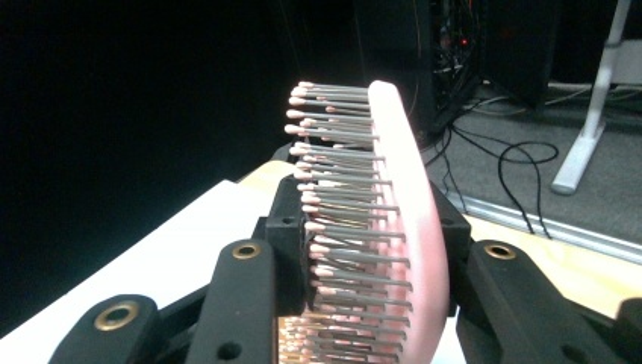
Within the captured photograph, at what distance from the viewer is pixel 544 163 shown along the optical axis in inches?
50.04

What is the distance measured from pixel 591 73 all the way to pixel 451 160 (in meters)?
0.768

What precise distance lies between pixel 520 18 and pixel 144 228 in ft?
5.442

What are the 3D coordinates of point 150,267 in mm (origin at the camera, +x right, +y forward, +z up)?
(-206, 398, -105)

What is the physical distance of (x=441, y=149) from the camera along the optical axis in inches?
59.21

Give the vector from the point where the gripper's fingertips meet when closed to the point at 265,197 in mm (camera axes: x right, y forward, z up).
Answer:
(-85, 347, -16)

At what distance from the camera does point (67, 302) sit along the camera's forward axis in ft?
1.262

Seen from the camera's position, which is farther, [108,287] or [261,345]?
[108,287]

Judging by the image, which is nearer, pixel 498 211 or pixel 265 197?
pixel 265 197

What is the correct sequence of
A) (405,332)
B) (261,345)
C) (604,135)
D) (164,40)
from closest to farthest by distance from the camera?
(261,345) → (405,332) → (164,40) → (604,135)

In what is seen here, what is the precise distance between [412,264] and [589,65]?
75.47 inches

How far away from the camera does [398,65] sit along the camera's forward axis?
1352 mm

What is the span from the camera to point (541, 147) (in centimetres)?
134.1

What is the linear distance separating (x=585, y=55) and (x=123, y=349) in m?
1.940

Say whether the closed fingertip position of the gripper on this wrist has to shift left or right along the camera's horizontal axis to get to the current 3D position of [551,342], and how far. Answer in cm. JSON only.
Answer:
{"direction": "right", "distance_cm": 2.4}

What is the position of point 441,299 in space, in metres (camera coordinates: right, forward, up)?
(0.024, 0.064, -0.023)

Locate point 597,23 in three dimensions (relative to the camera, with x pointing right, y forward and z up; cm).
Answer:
(116.1, 137.3, 66.2)

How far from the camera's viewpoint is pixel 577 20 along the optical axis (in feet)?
4.594

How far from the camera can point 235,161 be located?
52.34 inches

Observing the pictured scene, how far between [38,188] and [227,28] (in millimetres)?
759

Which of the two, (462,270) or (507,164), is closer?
(462,270)

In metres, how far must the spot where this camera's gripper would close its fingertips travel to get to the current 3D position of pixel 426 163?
1.432

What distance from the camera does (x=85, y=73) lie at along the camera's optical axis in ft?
2.929

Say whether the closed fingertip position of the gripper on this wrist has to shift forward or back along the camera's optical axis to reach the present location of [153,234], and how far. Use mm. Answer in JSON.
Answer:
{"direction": "forward", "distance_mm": 340}

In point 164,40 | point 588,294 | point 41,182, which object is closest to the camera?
point 588,294

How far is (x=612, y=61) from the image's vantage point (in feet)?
3.698

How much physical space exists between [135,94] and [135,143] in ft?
0.492
